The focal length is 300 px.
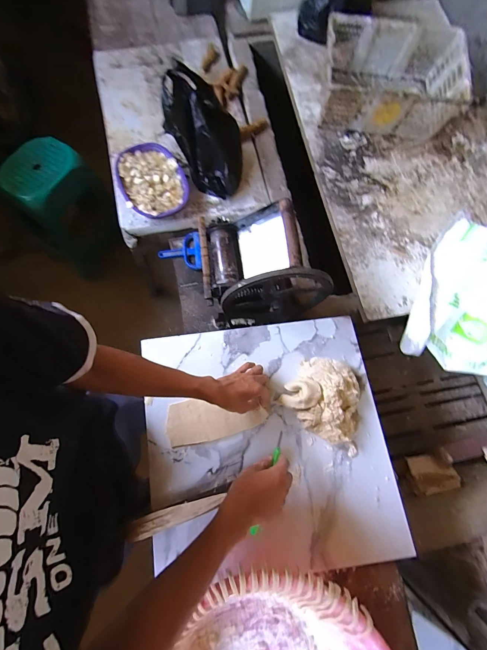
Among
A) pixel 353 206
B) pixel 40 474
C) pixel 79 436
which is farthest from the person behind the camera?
pixel 353 206

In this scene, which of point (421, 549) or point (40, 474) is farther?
point (421, 549)

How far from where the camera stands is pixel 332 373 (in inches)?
25.07

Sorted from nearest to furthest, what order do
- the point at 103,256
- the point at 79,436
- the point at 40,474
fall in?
1. the point at 40,474
2. the point at 79,436
3. the point at 103,256

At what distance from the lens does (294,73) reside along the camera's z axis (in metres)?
1.276

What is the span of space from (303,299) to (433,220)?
0.683m

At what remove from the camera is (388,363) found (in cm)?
111.9

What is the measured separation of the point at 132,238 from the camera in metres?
1.057

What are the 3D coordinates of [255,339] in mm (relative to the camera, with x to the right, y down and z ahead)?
(23, 37, 693)

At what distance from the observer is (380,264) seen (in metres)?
1.042

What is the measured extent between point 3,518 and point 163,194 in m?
0.994

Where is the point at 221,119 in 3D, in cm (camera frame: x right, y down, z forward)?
(-7.6, -61.2, 93.3)

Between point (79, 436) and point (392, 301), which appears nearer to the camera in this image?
point (79, 436)

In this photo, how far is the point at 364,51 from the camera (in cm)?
124.1

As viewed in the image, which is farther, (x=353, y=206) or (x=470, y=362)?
(x=353, y=206)

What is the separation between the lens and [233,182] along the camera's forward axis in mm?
1050

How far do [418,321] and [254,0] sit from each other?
145.6cm

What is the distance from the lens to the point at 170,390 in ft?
1.575

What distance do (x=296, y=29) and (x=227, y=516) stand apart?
1829mm

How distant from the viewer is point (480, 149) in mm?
1244

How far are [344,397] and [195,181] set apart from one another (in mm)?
854

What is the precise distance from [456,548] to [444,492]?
16.5cm

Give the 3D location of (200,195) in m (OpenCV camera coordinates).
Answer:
(-0.162, -0.452, 1.072)
